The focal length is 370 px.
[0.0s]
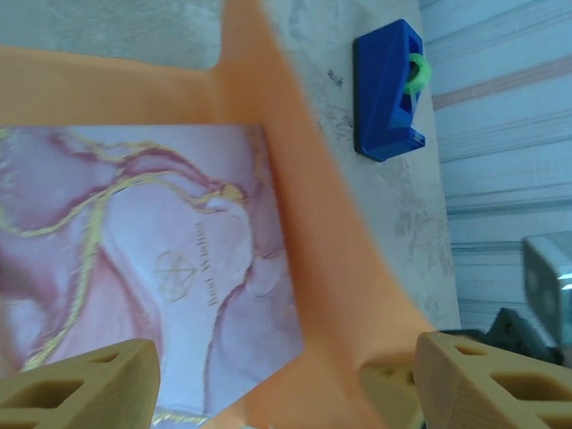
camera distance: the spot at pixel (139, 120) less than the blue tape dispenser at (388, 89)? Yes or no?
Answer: Yes.
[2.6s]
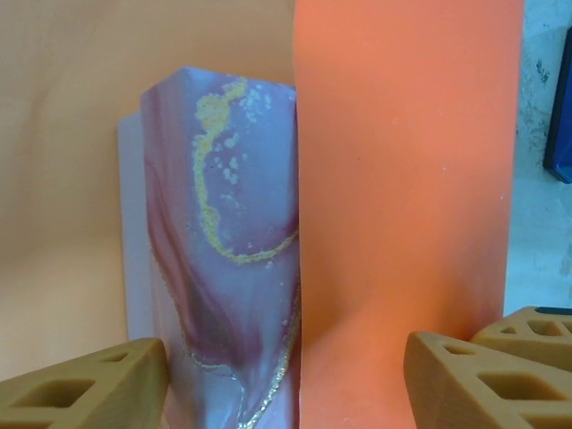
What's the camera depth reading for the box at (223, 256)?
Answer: 0.084 m.
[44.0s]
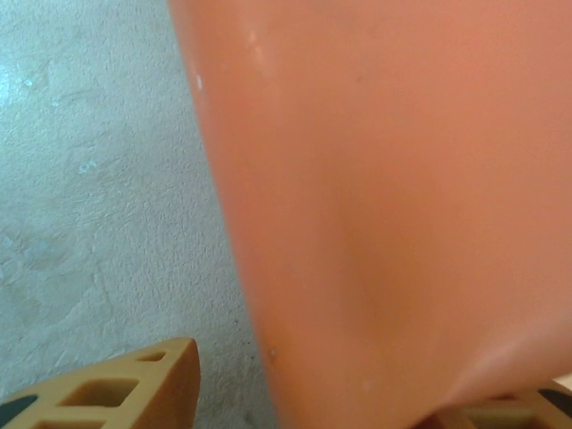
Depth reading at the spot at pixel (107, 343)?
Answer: 0.103 m.
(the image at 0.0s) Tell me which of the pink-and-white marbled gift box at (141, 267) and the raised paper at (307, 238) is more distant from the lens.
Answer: The raised paper.
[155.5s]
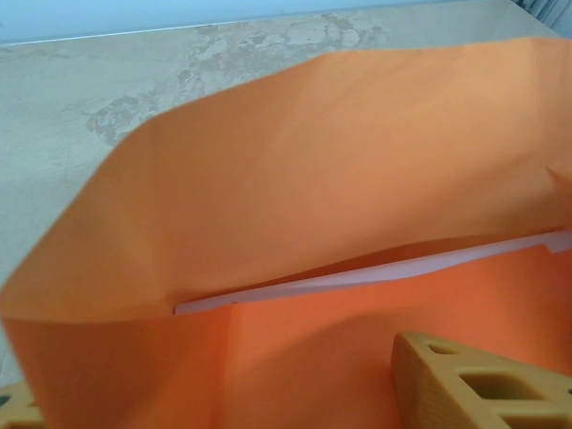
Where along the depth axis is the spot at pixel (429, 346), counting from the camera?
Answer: 0.082 m.
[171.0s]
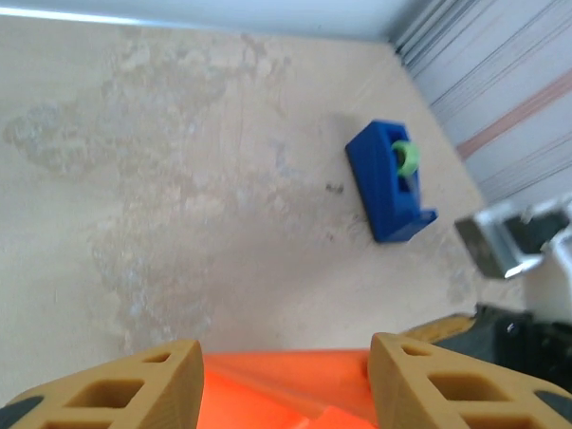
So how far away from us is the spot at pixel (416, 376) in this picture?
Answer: 0.069 m.
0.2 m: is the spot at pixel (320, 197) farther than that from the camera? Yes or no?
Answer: Yes.
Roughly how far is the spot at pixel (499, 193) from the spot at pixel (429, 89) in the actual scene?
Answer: 0.254 m.
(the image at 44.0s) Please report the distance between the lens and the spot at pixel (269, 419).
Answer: 0.100 m.
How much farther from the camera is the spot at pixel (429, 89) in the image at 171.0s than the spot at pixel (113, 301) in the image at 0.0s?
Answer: 0.623 m.
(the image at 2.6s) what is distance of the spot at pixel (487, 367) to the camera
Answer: 0.072 m.
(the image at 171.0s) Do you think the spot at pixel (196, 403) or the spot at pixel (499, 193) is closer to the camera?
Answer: The spot at pixel (196, 403).
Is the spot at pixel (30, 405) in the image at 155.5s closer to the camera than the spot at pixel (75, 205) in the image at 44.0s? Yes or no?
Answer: Yes.
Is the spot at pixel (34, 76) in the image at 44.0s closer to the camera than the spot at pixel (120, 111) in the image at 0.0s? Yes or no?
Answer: Yes.
